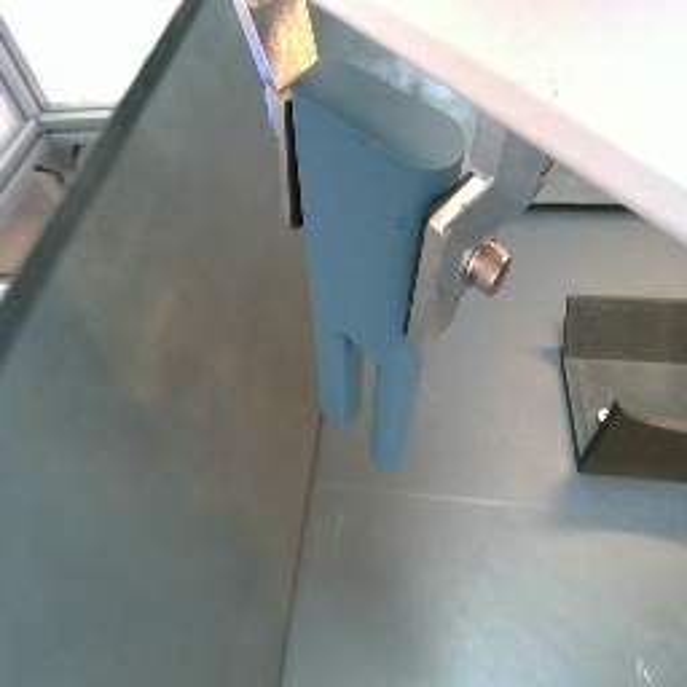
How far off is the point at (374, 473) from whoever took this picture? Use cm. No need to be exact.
34 centimeters

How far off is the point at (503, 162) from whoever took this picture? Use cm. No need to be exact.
9 centimeters

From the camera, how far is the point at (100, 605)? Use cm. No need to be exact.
22 centimeters

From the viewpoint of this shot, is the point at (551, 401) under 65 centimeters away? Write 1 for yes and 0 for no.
1

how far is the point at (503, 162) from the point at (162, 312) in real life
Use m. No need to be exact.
0.25 meters

